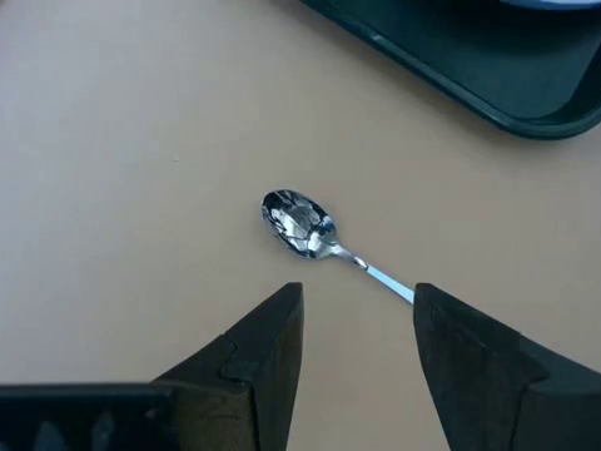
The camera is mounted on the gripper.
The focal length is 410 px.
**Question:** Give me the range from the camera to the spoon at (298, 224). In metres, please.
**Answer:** 0.260

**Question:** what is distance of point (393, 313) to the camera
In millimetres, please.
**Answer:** 269

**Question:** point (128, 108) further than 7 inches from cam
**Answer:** Yes.

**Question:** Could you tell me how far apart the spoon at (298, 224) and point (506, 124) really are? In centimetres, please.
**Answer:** 15.6

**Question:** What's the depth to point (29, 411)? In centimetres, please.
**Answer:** 3.6

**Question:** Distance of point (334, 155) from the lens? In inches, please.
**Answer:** 11.3

